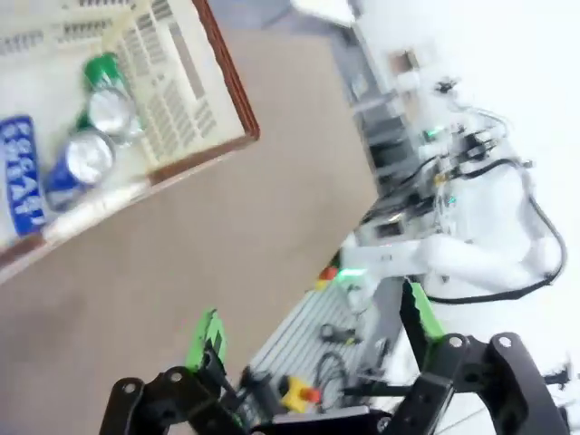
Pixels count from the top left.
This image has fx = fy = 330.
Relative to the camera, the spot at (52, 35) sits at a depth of 11in.
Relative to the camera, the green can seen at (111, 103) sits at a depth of 11in.
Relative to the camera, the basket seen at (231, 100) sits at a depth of 13in.
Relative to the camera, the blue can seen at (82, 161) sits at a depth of 10in.
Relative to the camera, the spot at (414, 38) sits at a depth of 134in.
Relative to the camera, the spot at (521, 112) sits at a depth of 122in.
